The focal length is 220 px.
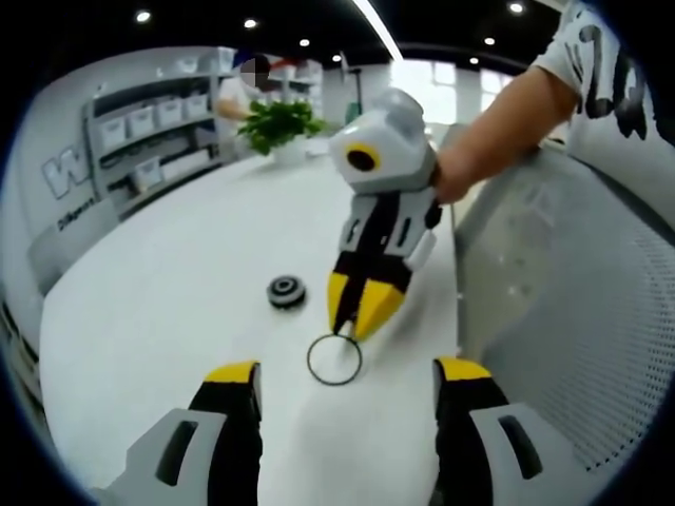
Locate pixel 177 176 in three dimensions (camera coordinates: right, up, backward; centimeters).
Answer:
(-169.4, 84.4, -172.8)

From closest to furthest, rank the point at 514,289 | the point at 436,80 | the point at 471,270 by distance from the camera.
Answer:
the point at 514,289, the point at 471,270, the point at 436,80

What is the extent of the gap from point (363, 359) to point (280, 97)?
390.9 centimetres

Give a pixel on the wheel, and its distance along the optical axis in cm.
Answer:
(286, 292), 22.7 cm

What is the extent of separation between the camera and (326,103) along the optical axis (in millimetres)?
4009

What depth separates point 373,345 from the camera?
0.627ft

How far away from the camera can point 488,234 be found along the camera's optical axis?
11.05 inches

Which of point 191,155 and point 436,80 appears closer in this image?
point 191,155

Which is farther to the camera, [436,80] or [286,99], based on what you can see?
[436,80]

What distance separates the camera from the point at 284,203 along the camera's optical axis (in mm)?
491

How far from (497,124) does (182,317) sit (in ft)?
1.473

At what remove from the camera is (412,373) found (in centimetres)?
16.4

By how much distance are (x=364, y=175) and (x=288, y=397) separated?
19.1 centimetres

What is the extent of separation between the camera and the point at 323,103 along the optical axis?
158.65 inches

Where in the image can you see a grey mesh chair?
(559,274)

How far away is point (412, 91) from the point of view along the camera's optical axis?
3624 millimetres

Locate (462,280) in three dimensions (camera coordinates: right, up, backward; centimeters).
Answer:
(17.6, -3.3, -29.6)

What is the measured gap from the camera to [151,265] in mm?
320

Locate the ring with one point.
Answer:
[334,359]

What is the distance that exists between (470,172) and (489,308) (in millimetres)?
157
